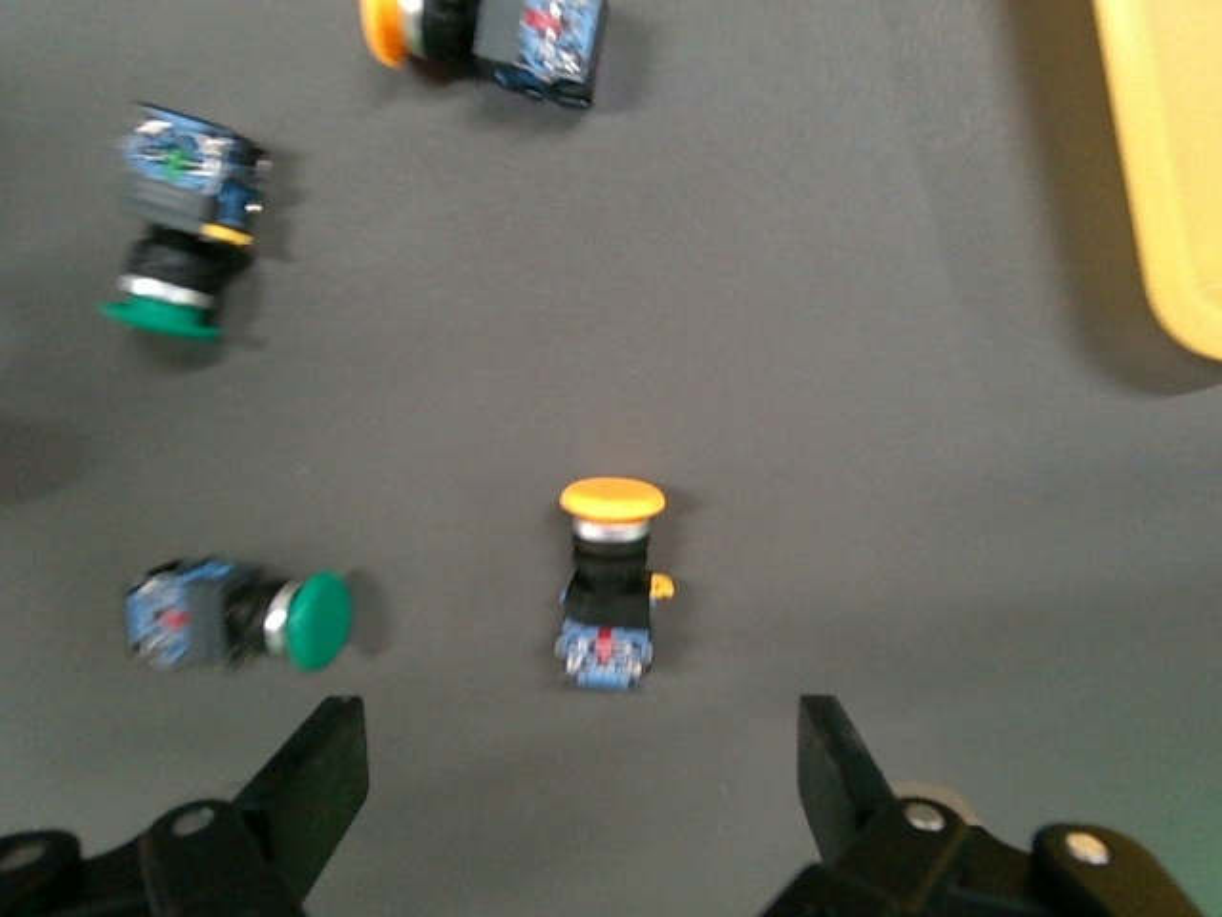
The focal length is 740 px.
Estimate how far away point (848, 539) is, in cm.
29.6
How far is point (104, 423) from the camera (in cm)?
30.5
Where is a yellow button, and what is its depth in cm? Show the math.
Position in the image: (608, 501)
Endpoints: (560, 501), (665, 501)
Apparent size = 665 - 560 = 105 px
Physical size: about 3.9 cm
Depth = focal length * physical size / apparent size = 740 * 3.9 / 105 = 27.5 cm
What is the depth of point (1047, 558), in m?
0.292
